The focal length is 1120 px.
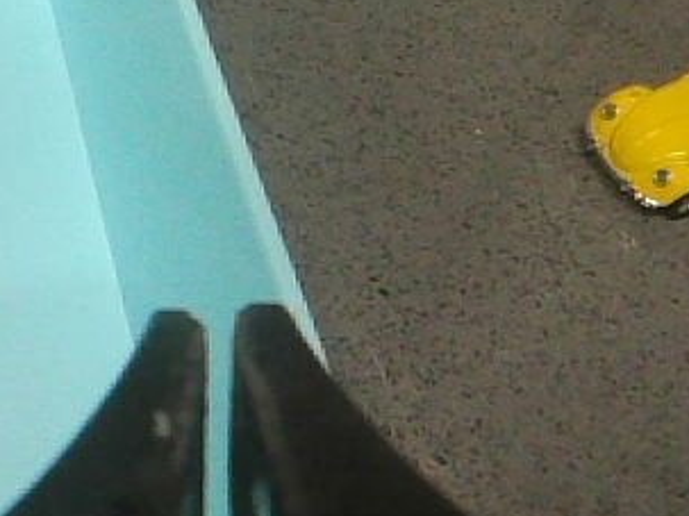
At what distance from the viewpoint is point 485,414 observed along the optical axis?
34.4 cm

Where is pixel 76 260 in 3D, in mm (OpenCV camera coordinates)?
(-79, 1, 327)

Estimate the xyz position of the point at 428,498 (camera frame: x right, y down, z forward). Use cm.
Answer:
(0.5, 1.6, 7.9)

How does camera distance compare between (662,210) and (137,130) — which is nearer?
(137,130)

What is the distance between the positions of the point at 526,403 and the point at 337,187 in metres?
0.091

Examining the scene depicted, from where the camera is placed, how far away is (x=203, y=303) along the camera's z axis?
0.260 meters

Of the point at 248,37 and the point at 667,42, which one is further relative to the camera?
the point at 667,42

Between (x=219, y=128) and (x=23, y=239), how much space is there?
11.2 centimetres

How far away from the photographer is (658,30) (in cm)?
48.4

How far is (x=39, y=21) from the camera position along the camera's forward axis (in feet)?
1.252

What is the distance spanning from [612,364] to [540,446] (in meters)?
0.043

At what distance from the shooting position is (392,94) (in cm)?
41.7

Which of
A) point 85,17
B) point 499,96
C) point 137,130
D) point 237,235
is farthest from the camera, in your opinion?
point 499,96

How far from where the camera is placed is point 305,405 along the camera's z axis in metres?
0.092

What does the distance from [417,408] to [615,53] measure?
20.0 centimetres

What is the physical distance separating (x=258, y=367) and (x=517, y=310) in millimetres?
281

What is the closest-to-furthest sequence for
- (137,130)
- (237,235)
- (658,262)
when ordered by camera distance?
(237,235) < (137,130) < (658,262)

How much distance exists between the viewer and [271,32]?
419mm

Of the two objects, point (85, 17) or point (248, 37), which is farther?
point (248, 37)

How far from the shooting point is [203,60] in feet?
0.821

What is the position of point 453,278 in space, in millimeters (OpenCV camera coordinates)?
(35, 6, 372)

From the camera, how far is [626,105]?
416 mm

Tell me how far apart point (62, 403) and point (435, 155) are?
167mm
